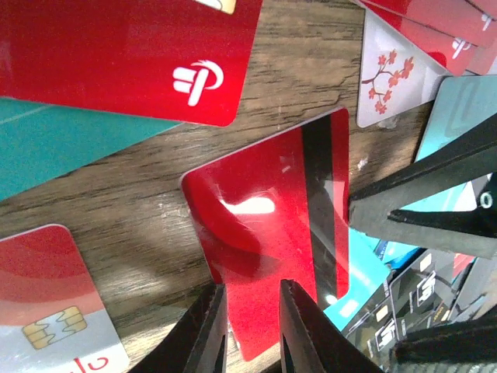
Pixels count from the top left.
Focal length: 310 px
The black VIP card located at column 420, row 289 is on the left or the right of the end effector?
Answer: right
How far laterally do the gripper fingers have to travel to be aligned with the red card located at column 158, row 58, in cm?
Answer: 1.8 centimeters left
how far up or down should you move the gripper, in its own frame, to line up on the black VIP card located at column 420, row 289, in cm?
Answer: 6.3 centimeters down
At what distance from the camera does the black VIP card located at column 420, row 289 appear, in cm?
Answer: 18.6 centimeters
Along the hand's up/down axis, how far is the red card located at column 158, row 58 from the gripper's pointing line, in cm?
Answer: 7.0 centimeters up
